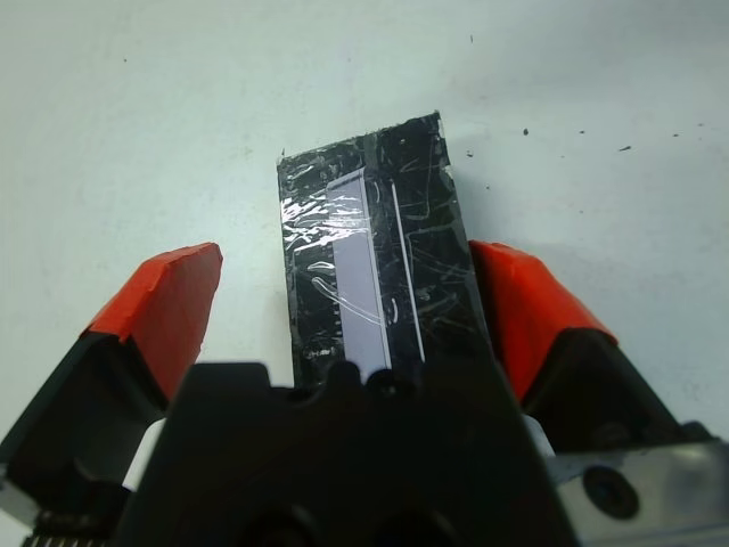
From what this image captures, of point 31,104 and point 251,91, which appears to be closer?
point 251,91

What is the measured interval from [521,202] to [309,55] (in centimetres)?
10.6

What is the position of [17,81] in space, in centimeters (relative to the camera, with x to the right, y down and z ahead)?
(-19.2, -12.1, 19.4)

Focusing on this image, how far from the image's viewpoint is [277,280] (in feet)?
0.412

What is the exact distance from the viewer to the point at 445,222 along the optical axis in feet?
0.304

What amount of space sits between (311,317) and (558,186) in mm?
88

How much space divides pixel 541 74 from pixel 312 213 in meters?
0.095

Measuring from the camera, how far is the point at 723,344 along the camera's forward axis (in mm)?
89

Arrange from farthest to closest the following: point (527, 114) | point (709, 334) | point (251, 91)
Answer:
point (251, 91), point (527, 114), point (709, 334)

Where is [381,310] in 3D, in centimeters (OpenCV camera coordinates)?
(1.0, 0.6, 9.2)

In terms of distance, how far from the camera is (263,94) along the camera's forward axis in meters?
0.146

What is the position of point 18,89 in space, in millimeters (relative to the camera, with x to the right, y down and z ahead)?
(-188, -115, 192)

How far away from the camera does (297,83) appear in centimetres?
14.3

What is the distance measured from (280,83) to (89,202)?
0.103 m

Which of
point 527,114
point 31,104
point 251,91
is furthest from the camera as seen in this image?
point 31,104

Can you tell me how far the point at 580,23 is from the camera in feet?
0.389

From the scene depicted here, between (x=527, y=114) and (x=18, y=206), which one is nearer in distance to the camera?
(x=527, y=114)

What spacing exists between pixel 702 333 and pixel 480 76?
0.348 ft

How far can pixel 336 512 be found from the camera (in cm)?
4.1

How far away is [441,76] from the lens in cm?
12.7

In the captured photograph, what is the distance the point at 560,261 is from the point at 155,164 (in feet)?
0.538

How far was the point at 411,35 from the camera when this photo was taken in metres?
0.134

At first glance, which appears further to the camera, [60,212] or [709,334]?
[60,212]
